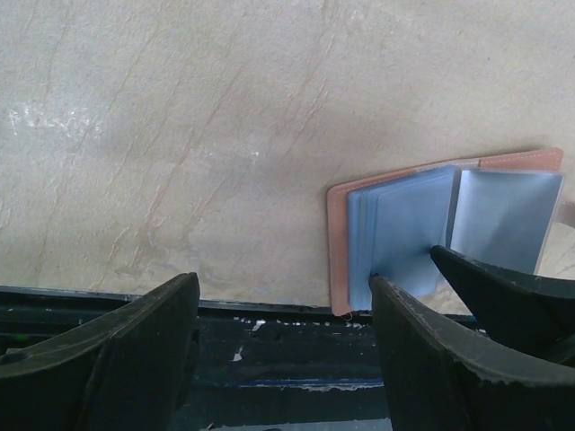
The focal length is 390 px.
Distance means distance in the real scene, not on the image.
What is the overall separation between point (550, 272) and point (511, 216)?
121 mm

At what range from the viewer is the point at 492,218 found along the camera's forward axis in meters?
0.250

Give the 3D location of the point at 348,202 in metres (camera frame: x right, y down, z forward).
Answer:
(0.036, -0.008, 0.229)

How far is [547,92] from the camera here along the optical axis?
232 millimetres

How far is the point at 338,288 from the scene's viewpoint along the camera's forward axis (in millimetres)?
265

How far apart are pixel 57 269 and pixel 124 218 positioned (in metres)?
0.048

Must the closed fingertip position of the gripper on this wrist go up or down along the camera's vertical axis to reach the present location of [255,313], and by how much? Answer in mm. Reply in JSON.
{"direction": "down", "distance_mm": 41}

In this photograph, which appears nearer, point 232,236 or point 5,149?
point 5,149

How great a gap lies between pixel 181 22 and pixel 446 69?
14.0 centimetres

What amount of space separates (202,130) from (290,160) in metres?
0.050

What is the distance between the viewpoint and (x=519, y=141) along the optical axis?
0.805 ft

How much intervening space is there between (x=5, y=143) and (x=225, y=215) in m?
0.107

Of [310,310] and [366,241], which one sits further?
[310,310]

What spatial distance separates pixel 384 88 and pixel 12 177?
0.624ft

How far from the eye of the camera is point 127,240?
8.50 inches

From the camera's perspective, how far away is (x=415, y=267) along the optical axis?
260 mm

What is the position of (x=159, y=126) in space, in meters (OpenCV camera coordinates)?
(-0.062, -0.043, 0.190)

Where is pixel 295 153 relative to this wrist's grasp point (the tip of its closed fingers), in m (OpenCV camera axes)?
(0.006, -0.059, 0.065)

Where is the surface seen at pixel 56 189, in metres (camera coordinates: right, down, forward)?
(-0.114, -0.013, 0.194)

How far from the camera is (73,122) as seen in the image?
0.181m

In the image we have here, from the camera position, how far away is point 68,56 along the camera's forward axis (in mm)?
168

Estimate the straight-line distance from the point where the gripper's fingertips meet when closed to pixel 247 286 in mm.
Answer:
108

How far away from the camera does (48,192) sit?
0.193m

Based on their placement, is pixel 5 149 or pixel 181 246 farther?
pixel 181 246

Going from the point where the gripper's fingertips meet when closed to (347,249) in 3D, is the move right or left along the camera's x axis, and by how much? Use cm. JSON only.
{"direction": "right", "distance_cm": 4.0}

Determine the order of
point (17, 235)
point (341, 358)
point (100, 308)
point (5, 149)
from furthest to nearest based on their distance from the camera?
point (341, 358) → point (100, 308) → point (17, 235) → point (5, 149)

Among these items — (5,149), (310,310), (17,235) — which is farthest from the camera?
(310,310)
